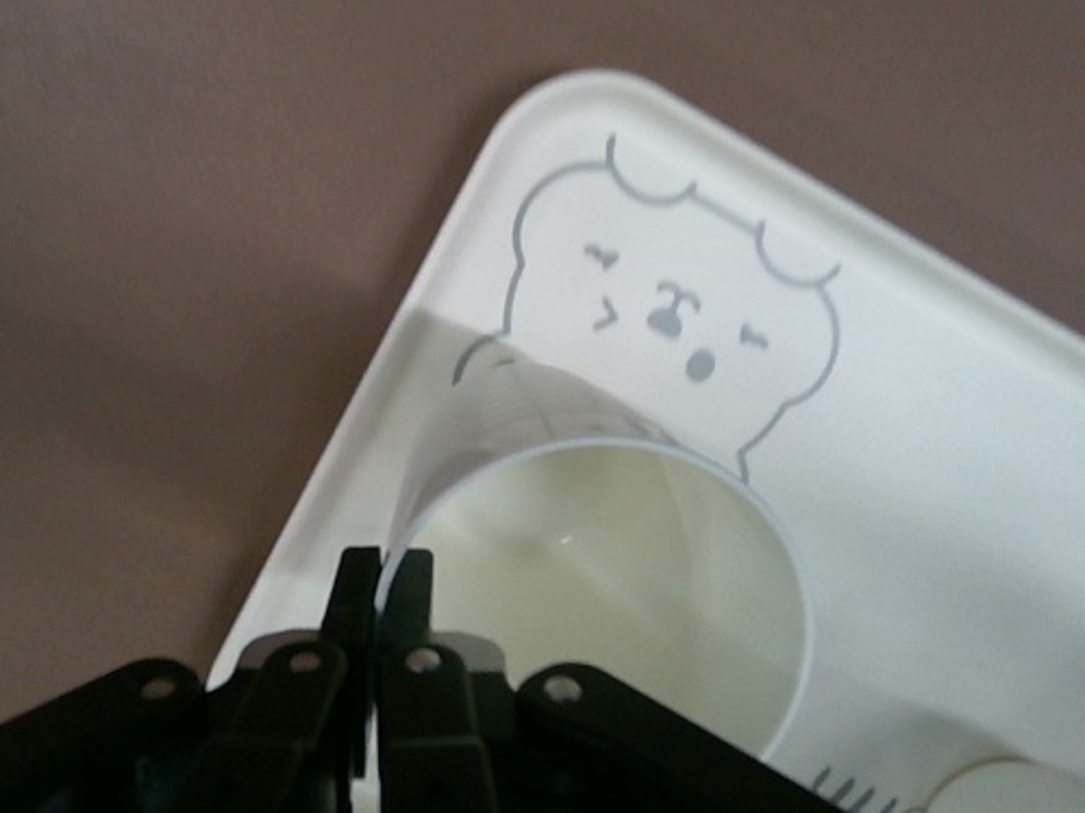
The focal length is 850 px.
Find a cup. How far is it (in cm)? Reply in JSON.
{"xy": [596, 544], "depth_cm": 22.7}
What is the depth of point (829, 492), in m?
0.248
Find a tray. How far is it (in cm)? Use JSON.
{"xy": [931, 431], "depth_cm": 24.9}
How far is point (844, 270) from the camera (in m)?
0.241
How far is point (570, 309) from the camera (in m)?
0.233
